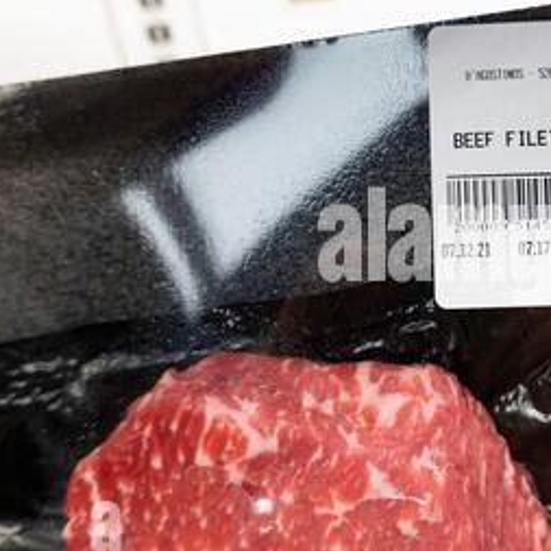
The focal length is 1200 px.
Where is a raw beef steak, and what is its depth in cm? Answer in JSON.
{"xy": [308, 480], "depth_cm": 22.9}
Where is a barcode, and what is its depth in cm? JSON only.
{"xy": [510, 199], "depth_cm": 21.4}
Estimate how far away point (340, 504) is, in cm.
22.8
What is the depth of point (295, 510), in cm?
22.7
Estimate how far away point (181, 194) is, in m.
0.221
